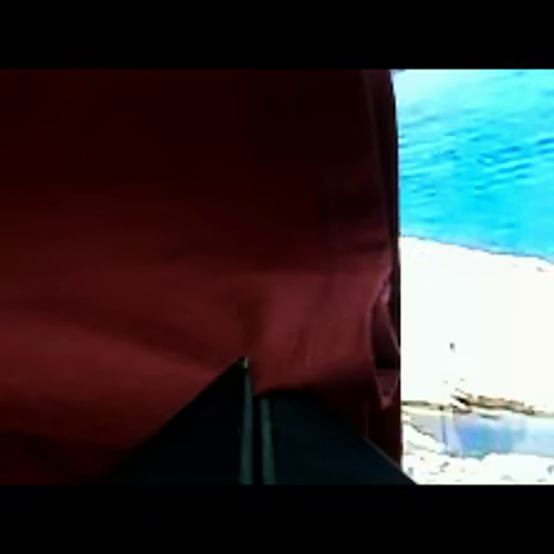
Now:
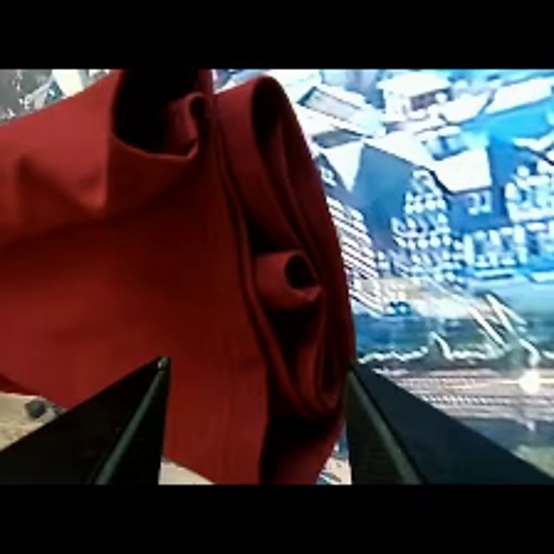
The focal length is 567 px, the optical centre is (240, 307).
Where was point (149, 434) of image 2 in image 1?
on the gripper
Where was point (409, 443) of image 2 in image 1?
on the gripper
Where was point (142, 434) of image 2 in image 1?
on the gripper
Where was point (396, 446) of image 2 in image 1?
on the gripper
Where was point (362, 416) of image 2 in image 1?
on the gripper
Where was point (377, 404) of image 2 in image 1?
on the gripper
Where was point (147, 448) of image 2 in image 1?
on the gripper
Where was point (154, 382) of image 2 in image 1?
on the gripper
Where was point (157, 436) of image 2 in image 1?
on the gripper
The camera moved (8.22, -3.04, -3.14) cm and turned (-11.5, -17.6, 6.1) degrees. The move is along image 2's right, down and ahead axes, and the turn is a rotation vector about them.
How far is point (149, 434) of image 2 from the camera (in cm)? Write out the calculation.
Same point in image 1: it moves with the camera, so can't triangulate
Estimated depth ~ 14.4 cm
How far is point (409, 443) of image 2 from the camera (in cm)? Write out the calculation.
Same point in image 1: it moves with the camera, so can't triangulate
Estimated depth ~ 11.5 cm
